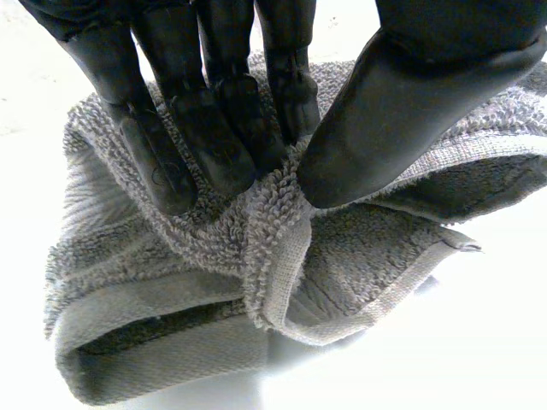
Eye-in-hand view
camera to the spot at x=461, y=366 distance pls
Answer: approx. 0.233 m
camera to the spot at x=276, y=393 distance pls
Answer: approx. 0.215 m
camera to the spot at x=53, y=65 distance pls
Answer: approx. 0.569 m
